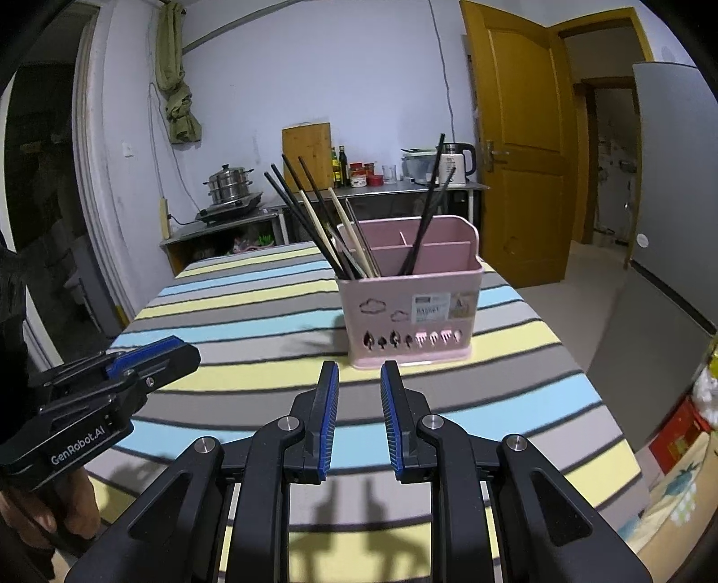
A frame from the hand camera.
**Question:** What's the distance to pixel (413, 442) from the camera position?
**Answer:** ~71 millimeters

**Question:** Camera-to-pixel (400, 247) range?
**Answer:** ~283 millimeters

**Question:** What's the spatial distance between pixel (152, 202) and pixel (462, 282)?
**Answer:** ~1643 millimeters

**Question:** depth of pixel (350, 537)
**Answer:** ~146 millimeters

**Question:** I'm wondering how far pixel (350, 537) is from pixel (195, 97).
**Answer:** ~2204 millimeters

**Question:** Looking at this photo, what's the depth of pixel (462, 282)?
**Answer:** ~249 millimeters

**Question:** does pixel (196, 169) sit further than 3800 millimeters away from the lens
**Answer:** No

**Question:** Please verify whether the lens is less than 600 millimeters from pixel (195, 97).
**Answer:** No

